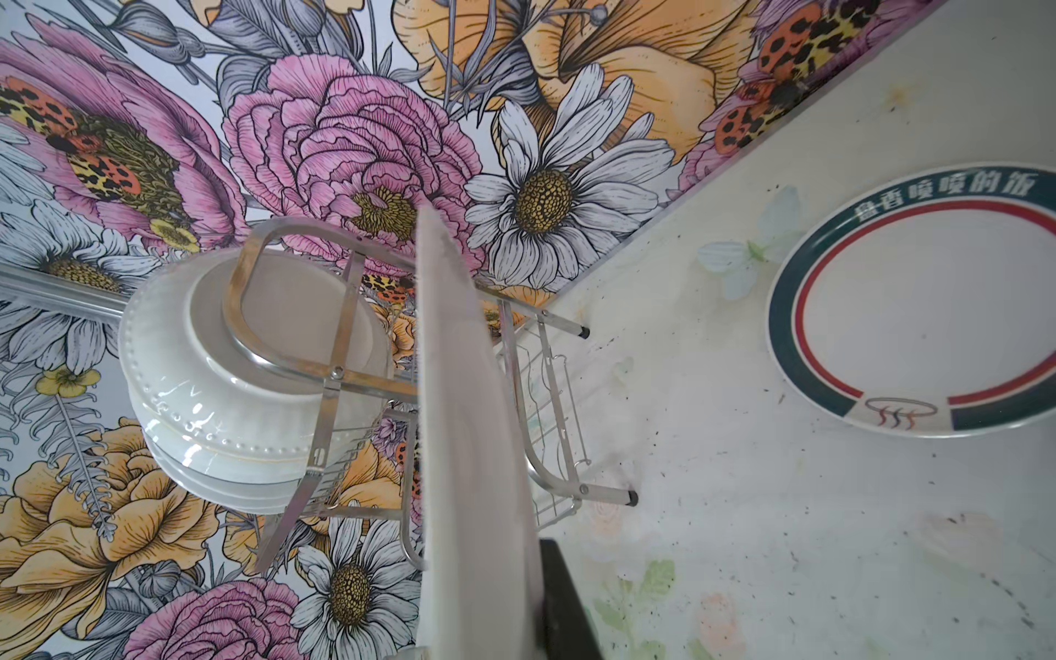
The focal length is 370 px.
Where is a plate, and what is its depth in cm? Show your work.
Position in the image: (911, 324)
Edges: (911, 176), (911, 435)
Size in pixels = 435 − 176 = 259 px
True size ≈ 17.9 cm
Distance = focal length × true size ÷ size in pixels = 370 × 17.9 ÷ 259 = 25.6 cm
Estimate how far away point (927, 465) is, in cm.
24.5
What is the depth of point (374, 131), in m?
0.428
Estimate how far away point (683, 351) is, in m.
0.415
